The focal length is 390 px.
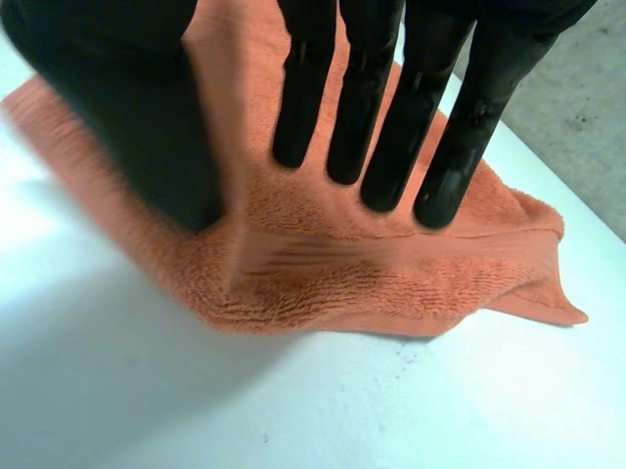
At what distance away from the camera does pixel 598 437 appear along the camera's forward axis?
0.230 meters

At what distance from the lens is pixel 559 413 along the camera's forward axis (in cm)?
22.3

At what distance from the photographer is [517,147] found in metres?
0.584

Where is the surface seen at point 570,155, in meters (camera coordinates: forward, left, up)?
(0.588, -0.403, 0.116)

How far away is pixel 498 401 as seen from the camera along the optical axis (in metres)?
0.202

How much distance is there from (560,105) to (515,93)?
0.221ft

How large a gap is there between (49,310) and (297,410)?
90 millimetres

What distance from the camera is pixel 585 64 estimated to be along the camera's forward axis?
1.800 ft

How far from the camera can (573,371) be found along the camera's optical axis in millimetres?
260

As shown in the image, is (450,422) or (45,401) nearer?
(45,401)

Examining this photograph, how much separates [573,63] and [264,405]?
0.657 m

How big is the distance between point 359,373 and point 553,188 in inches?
20.28

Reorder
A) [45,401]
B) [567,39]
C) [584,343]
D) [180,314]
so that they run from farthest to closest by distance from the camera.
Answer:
[567,39], [584,343], [180,314], [45,401]

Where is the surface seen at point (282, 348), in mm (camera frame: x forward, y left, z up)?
(153, 11, -46)

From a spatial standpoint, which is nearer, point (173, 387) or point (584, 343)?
point (173, 387)

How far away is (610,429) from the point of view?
241mm

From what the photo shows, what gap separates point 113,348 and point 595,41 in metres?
0.691

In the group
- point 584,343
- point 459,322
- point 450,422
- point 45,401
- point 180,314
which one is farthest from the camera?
point 584,343

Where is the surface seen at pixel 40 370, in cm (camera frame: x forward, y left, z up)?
(11.1, 7.8, -4.1)

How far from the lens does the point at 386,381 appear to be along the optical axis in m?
0.169

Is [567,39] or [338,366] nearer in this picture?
[338,366]

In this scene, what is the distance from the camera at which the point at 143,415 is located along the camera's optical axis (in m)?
0.116
